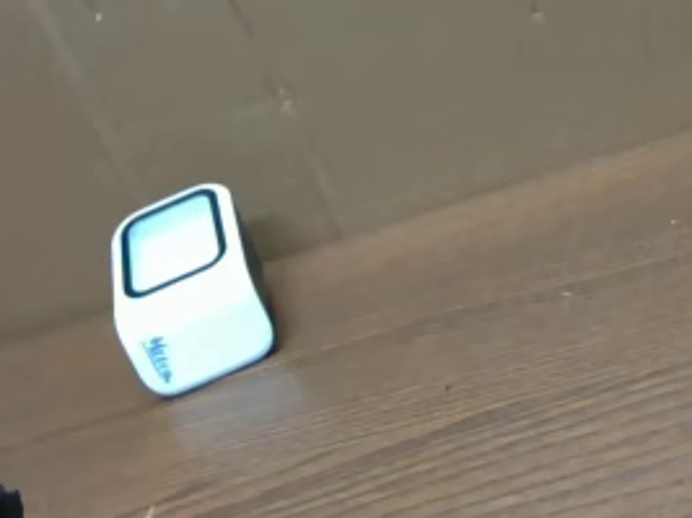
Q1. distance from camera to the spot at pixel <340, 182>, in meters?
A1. About 0.649 m.

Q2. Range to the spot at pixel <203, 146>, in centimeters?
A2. About 65.4 cm.

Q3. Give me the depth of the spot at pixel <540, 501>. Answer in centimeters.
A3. About 34.4 cm.

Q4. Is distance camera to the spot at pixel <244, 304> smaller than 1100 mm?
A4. Yes.

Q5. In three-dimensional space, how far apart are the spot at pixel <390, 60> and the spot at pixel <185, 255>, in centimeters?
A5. About 19.7 cm.

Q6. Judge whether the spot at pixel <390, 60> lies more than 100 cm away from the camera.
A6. No.

